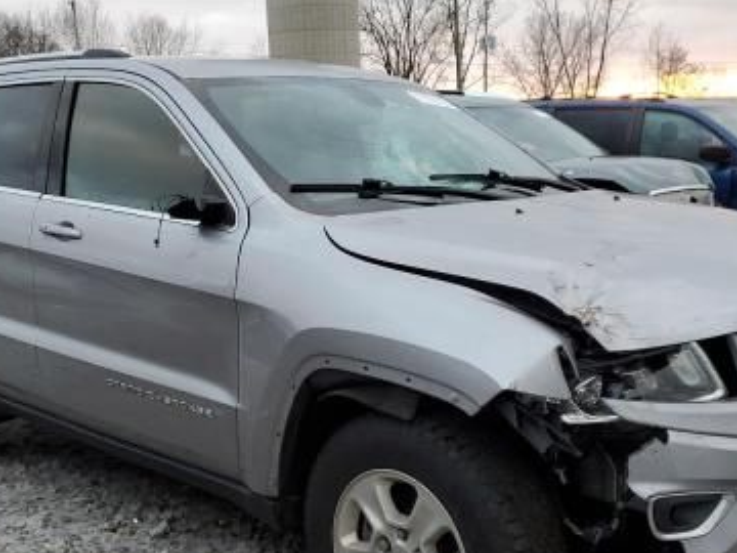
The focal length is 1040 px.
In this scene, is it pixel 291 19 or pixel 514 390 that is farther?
pixel 291 19

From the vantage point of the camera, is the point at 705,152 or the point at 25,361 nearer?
the point at 25,361

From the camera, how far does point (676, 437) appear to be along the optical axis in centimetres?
250

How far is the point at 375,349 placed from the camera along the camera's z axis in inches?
110

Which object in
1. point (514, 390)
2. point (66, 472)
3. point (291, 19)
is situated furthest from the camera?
point (291, 19)

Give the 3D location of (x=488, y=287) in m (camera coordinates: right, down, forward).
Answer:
(0.32, 0.03, 2.75)

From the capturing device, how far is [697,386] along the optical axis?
260 cm

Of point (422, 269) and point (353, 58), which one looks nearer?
point (422, 269)

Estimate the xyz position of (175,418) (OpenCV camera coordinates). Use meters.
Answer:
(-0.65, 0.48, 3.48)

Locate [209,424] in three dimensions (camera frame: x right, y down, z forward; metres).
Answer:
(-0.51, 0.48, 3.35)

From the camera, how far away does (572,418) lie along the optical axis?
249 centimetres

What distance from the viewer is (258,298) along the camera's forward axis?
10.3ft

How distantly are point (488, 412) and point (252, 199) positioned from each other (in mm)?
1113

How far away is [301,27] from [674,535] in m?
24.6

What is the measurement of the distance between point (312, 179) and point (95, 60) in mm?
1250

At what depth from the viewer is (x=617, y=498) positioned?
2.52m

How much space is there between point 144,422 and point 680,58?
179 ft

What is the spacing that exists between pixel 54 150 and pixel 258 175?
116cm

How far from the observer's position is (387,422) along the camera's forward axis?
2833 millimetres

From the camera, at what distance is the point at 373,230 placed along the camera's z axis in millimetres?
3097

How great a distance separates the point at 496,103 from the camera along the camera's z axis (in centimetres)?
928

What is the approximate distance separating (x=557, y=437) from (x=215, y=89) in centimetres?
192

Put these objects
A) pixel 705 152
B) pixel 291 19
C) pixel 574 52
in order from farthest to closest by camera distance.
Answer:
pixel 574 52, pixel 291 19, pixel 705 152
